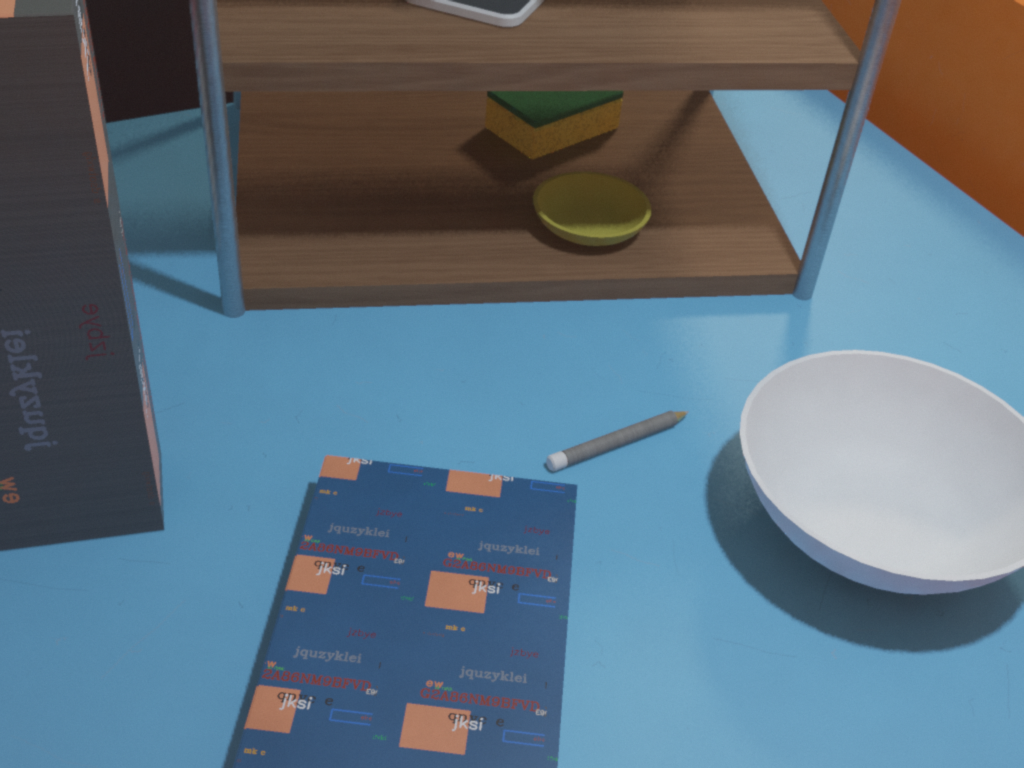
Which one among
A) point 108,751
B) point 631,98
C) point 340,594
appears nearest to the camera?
point 108,751

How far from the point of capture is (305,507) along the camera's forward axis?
2.120 feet

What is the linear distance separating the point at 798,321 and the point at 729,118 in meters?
0.269

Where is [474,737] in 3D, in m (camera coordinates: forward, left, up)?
(0.523, 0.016, -0.154)

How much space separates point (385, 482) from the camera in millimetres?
632

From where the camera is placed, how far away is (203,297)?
77.4 centimetres

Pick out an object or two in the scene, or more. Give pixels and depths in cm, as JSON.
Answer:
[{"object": "bowl", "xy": [889, 470], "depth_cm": 69.4}]

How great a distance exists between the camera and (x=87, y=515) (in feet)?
1.990

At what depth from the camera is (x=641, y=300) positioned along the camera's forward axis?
0.806 metres

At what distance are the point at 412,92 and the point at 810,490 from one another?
0.475 meters

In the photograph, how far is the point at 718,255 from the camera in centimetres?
82.1

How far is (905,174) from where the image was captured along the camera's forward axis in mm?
955

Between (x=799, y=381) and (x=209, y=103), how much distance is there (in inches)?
14.35

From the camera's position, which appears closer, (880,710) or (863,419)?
(880,710)

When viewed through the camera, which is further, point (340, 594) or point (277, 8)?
point (277, 8)

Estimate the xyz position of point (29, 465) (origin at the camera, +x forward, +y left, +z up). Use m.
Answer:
(0.576, 0.231, -0.039)

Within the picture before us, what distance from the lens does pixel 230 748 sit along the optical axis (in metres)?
0.536

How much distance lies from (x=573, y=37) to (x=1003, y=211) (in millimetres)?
446
